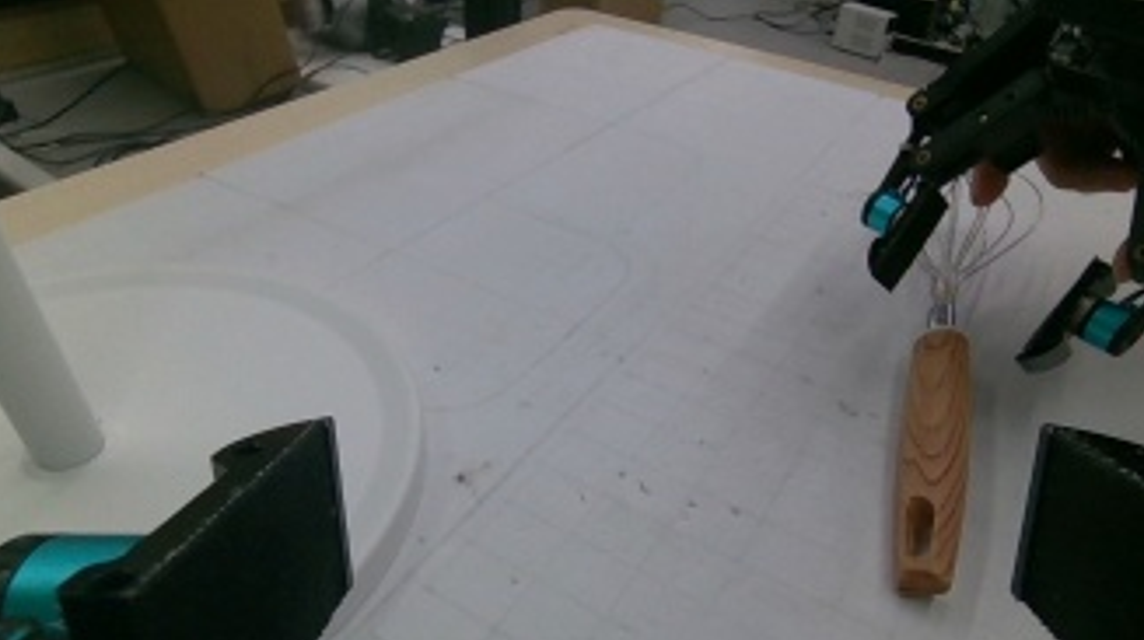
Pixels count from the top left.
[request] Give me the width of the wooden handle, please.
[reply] 0.8 in
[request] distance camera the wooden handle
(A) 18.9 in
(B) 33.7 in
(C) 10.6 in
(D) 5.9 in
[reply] C
